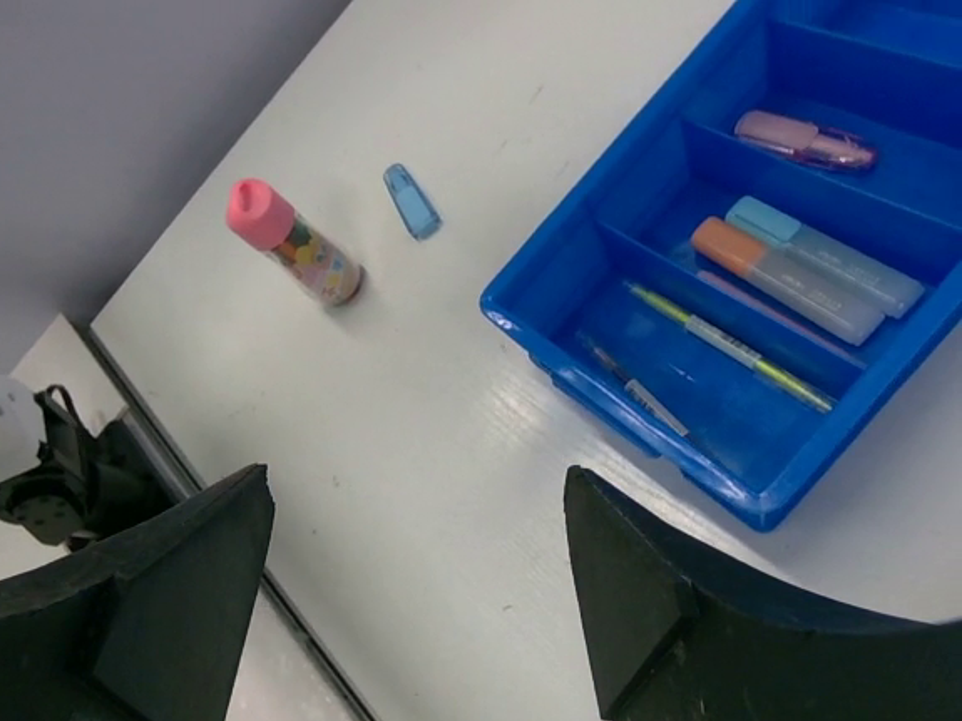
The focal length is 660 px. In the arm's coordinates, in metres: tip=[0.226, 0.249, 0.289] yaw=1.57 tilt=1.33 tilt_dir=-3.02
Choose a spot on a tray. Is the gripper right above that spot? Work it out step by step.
Tray: at (611, 414)
Where the gripper would land: (645, 609)
Error right in the picture ≈ 0.008 m (measured in the arm's xy plane; from this camera angle, the point appears left of the landing spot)
Error up in the picture ≈ 0.089 m
Picture right, in the arm's axes = (cos(yaw), sin(yaw)) = (cos(1.57), sin(1.57)) = (0.001, 1.000)
Picture up, in the arm's axes = (-sin(yaw), cos(yaw)) = (-1.000, 0.001)
Move = error right * picture right + error up * picture up = 0.008 * (0.001, 1.000) + 0.089 * (-1.000, 0.001) = (-0.089, 0.008) m
Goal = tip + move = (0.226, 0.249) + (-0.089, 0.008) = (0.137, 0.257) m
Distance to move = sqrt((-0.089)^2 + 0.008^2) = 0.089 m
Lined up (within 0.02 m)? 0.089 >= 0.02, so no
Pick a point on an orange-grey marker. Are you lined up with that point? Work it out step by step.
Orange-grey marker: at (778, 281)
Where the gripper would land: (645, 609)
Error right in the picture ≈ 0.102 m
Error up in the picture ≈ 0.174 m
Picture right, in the arm's axes = (cos(yaw), sin(yaw)) = (cos(1.57), sin(1.57)) = (0.001, 1.000)
Picture up, in the arm's axes = (-sin(yaw), cos(yaw)) = (-1.000, 0.001)
Move = error right * picture right + error up * picture up = 0.102 * (0.001, 1.000) + 0.174 * (-1.000, 0.001) = (-0.174, 0.102) m
Goal = tip + move = (0.226, 0.249) + (-0.174, 0.102) = (0.052, 0.351) m
Distance to move = sqrt((-0.174)^2 + 0.102^2) = 0.202 m
Lined up (within 0.02 m)? 0.202 >= 0.02, so no
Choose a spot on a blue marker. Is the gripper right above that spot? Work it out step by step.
Blue marker: at (827, 255)
Where the gripper would land: (645, 609)
Error right in the picture ≈ 0.130 m
Error up in the picture ≈ 0.186 m
Picture right, in the arm's axes = (cos(yaw), sin(yaw)) = (cos(1.57), sin(1.57)) = (0.001, 1.000)
Picture up, in the arm's axes = (-sin(yaw), cos(yaw)) = (-1.000, 0.001)
Move = error right * picture right + error up * picture up = 0.130 * (0.001, 1.000) + 0.186 * (-1.000, 0.001) = (-0.186, 0.130) m
Goal = tip + move = (0.226, 0.249) + (-0.186, 0.130) = (0.040, 0.379) m
Distance to move = sqrt((-0.186)^2 + 0.130^2) = 0.227 m
Lined up (within 0.02 m)? 0.227 >= 0.02, so no
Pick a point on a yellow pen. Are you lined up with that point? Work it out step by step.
Yellow pen: at (728, 347)
Where the gripper would land: (645, 609)
Error right in the picture ≈ 0.069 m
Error up in the picture ≈ 0.143 m
Picture right, in the arm's axes = (cos(yaw), sin(yaw)) = (cos(1.57), sin(1.57)) = (0.001, 1.000)
Picture up, in the arm's axes = (-sin(yaw), cos(yaw)) = (-1.000, 0.001)
Move = error right * picture right + error up * picture up = 0.069 * (0.001, 1.000) + 0.143 * (-1.000, 0.001) = (-0.143, 0.069) m
Goal = tip + move = (0.226, 0.249) + (-0.143, 0.069) = (0.083, 0.318) m
Distance to move = sqrt((-0.143)^2 + 0.069^2) = 0.159 m
Lined up (within 0.02 m)? 0.159 >= 0.02, so no
